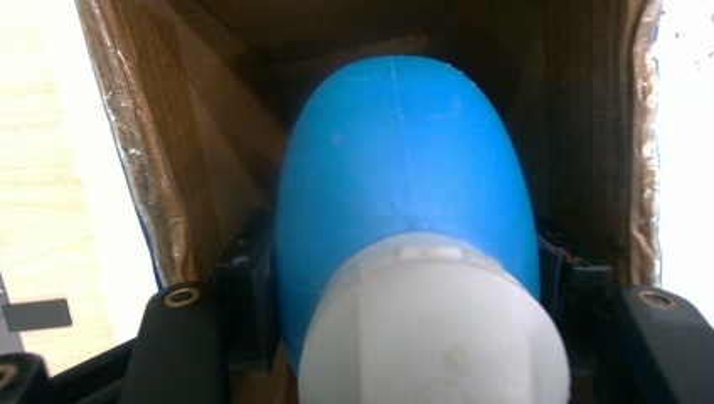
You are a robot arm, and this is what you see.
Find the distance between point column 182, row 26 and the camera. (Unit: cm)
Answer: Point column 182, row 26 has a depth from the camera of 9.2 cm.
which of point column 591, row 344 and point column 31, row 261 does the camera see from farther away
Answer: Seen from the camera, of point column 591, row 344 and point column 31, row 261 the further one is point column 31, row 261.
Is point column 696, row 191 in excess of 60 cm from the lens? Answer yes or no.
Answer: No.
